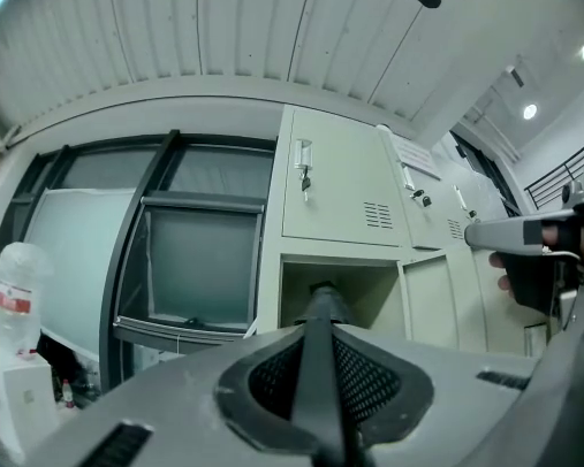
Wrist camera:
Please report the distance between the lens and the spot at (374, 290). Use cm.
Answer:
Its depth is about 41.8 centimeters.
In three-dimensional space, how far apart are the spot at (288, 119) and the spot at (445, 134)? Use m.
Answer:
Just about 1.679 meters.
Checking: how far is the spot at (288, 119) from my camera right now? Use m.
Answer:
Close to 0.444 meters.
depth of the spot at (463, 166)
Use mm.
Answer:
1464 millimeters or so.
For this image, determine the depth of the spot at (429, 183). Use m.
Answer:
0.437 meters from the camera.
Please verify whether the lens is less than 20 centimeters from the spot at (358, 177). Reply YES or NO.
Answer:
NO
